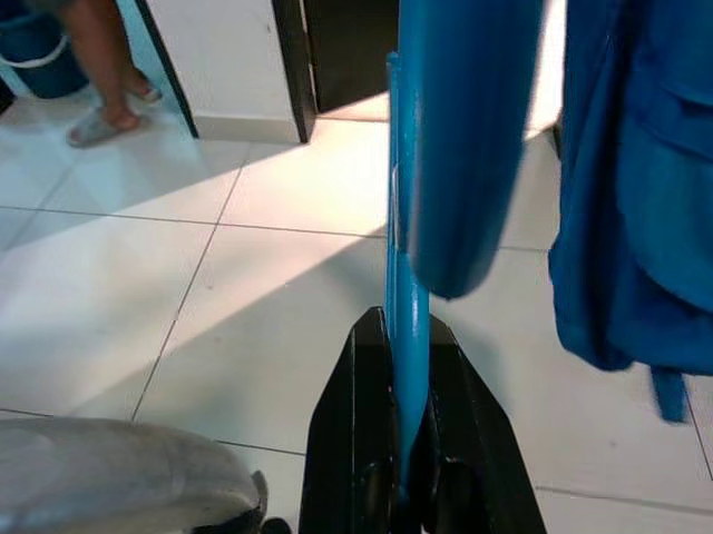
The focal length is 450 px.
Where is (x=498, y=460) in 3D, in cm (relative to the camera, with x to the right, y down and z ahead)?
(2.1, 2.9, 6.5)

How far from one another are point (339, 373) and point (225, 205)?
1.119 meters

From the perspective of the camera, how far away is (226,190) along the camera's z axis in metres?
1.174

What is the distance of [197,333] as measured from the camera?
945 mm

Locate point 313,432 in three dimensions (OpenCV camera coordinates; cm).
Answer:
(-0.7, 3.1, 8.0)

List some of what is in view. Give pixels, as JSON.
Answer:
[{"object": "blue bucket", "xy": [39, 50]}]

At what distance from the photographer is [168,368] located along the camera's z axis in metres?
0.906

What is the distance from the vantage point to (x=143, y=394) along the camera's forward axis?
2.917 feet

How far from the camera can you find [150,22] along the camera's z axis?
1.014m

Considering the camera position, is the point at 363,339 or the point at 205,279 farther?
the point at 205,279

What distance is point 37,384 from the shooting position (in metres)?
0.896

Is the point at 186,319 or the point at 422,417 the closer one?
the point at 422,417

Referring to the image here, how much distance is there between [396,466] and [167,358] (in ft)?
3.108

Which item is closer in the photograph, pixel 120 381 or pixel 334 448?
pixel 334 448

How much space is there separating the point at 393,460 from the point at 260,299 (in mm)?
946

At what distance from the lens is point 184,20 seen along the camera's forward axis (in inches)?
39.70

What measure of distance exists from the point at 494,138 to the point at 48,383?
1.078 meters

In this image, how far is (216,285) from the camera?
3.310 feet
